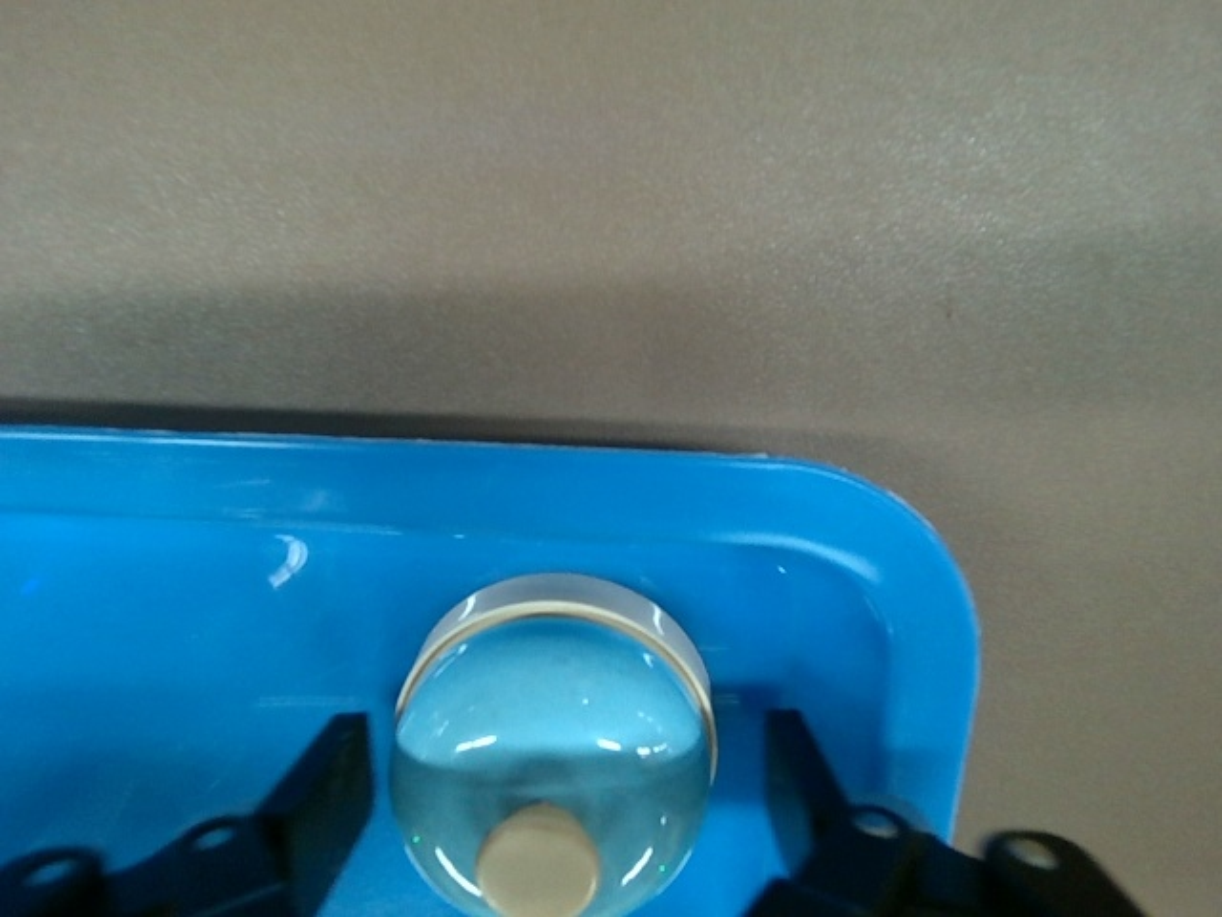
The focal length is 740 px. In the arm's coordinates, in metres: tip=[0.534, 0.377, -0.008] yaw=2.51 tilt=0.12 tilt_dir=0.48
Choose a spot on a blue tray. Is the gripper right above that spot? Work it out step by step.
Blue tray: pixel (214, 593)
Where the gripper would land: (566, 730)
Error right in the picture ~ -0.072 m
Error up in the picture ~ 0.035 m
Picture right, in the arm's axes = (cos(yaw), sin(yaw)) = (cos(2.51), sin(2.51)) = (-0.807, 0.590)
Picture up, in the arm's axes = (-sin(yaw), cos(yaw)) = (-0.590, -0.807)
Move = error right * picture right + error up * picture up = -0.072 * (-0.807, 0.590) + 0.035 * (-0.590, -0.807) = (0.037, -0.071) m
Target = tip + move = (0.534, 0.377) + (0.037, -0.071) = (0.571, 0.306) m
Distance to move = sqrt(0.037**2 + (-0.071)**2) = 0.080 m
Lined up (within 0.02 m)? 0.080 >= 0.02, so no
